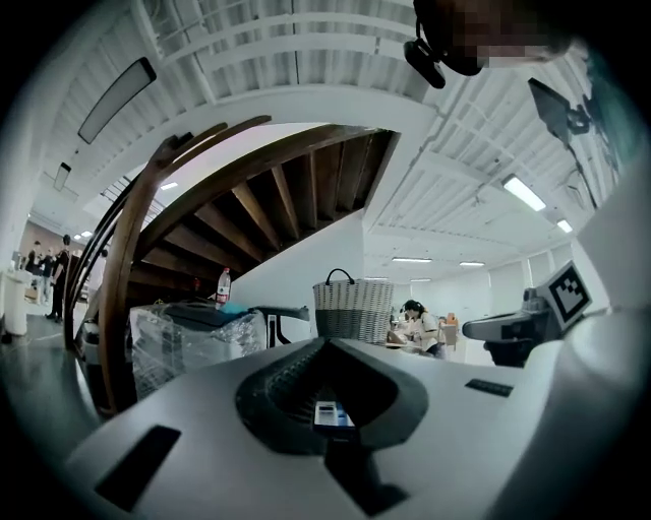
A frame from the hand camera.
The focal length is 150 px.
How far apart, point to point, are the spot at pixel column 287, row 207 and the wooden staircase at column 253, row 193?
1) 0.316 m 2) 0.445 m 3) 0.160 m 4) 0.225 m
1
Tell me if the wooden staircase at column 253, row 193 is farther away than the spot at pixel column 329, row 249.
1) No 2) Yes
1
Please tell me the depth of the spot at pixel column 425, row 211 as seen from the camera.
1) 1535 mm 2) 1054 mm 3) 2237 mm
3
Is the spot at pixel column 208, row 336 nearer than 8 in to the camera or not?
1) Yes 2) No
2
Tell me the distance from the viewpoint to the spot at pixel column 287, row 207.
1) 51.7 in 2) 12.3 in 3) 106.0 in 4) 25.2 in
1
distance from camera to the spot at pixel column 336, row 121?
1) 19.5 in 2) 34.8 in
2
